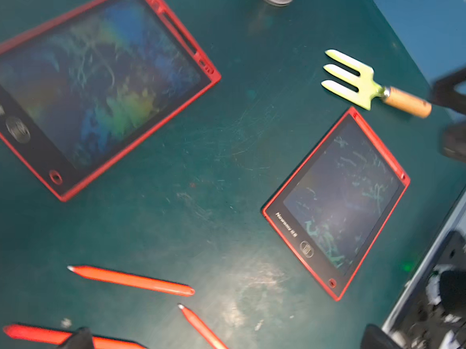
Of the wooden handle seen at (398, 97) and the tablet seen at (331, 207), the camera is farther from the wooden handle.
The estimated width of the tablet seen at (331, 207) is 14.8 cm.
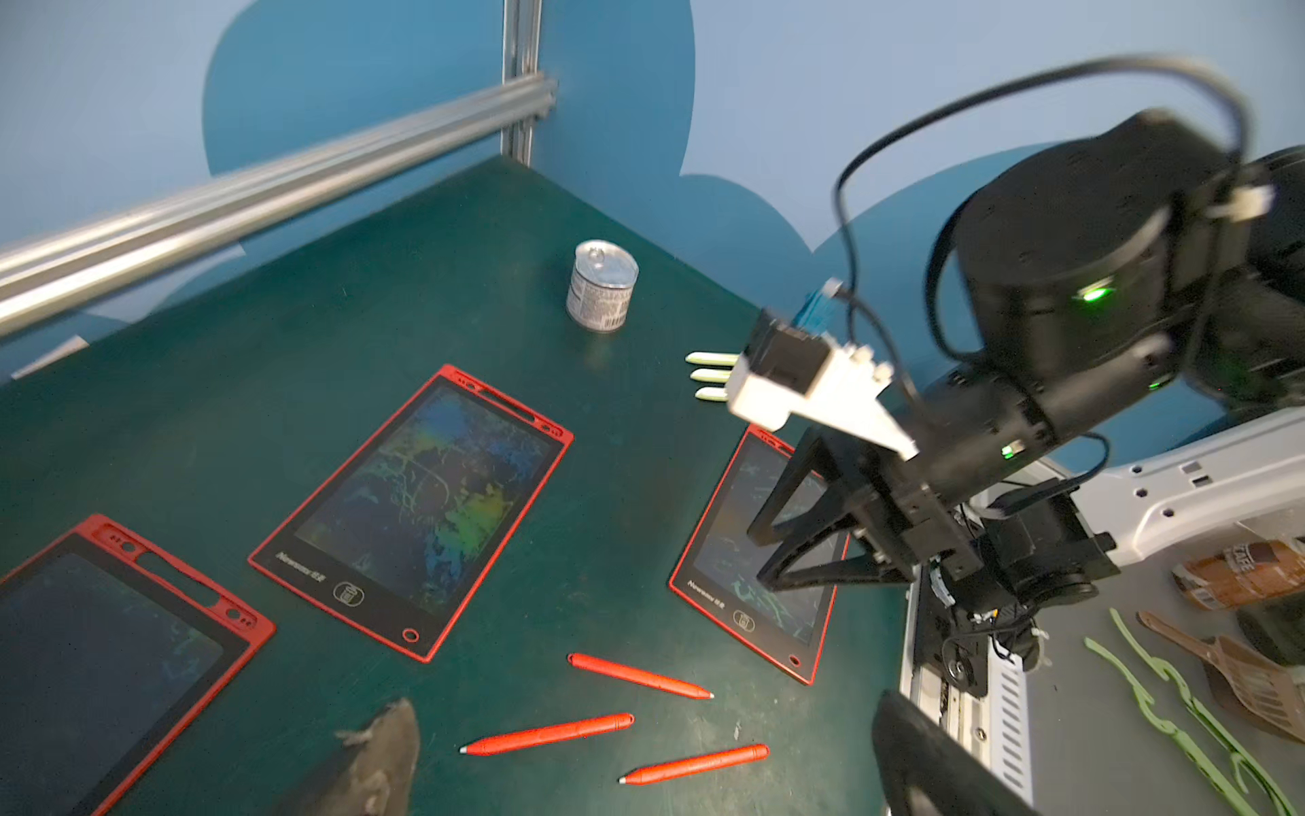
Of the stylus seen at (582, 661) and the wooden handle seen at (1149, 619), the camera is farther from the wooden handle.
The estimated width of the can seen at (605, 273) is 6.6 cm.
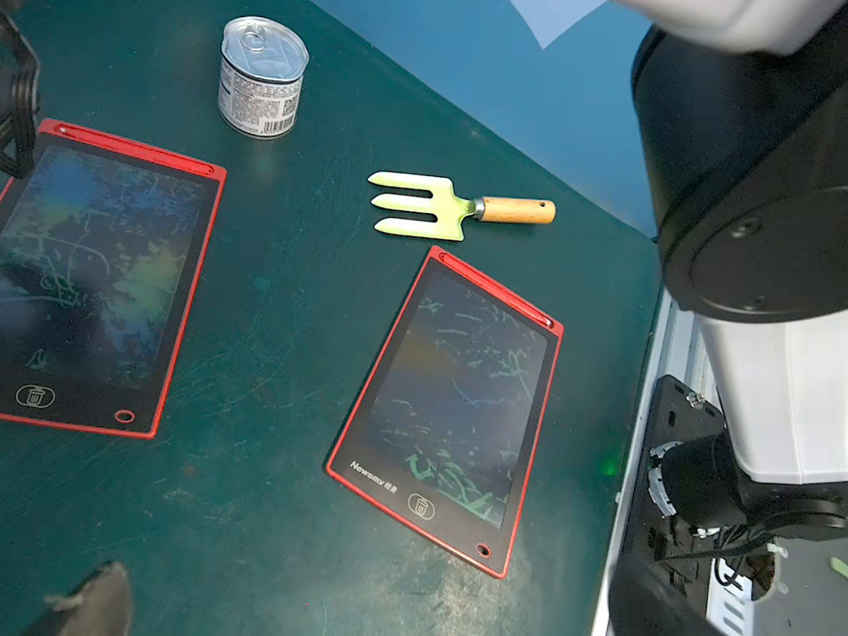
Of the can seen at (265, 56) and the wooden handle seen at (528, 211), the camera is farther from the wooden handle.
